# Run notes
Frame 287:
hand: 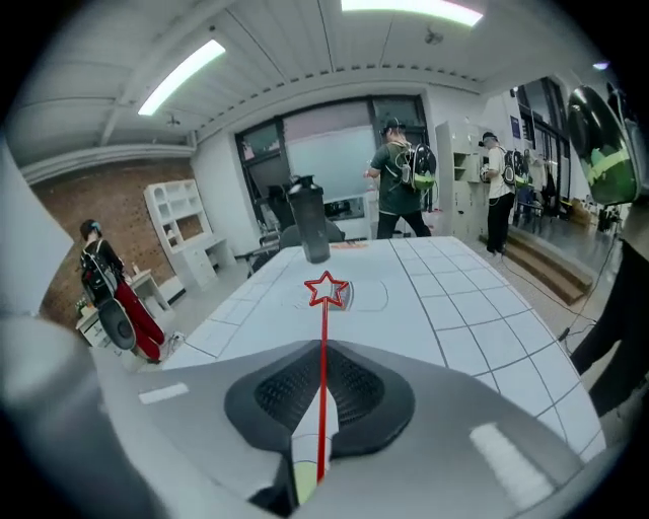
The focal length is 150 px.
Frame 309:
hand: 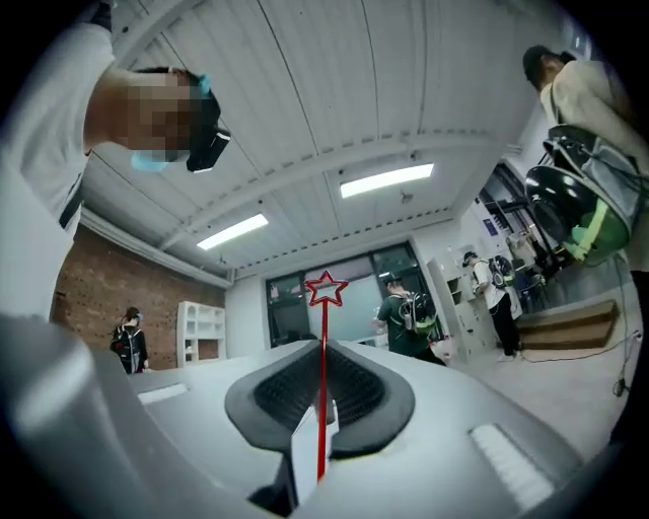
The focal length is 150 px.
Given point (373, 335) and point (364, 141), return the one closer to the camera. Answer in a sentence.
Pretty sure it's point (364, 141).
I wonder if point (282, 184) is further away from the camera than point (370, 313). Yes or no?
no
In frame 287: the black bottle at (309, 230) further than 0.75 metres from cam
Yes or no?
no
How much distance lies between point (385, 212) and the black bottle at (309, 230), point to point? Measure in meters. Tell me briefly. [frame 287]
1.33 metres
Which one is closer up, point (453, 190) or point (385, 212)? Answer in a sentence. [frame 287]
It's point (385, 212).
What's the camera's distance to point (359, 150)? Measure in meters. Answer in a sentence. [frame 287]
I'd say 2.31 metres.
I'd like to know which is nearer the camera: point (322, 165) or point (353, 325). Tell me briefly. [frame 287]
Point (353, 325).
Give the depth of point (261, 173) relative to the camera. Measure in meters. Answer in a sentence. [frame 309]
It's 1.60 metres away.
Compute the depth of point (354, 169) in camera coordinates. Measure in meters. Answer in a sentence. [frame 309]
Point (354, 169) sits about 1.81 metres away.
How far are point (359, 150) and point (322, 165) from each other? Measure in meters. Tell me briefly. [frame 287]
0.71 metres or so.
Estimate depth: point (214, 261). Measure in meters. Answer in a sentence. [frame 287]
It's about 2.87 metres away.
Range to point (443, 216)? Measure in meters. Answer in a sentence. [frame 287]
It's 2.08 metres away.
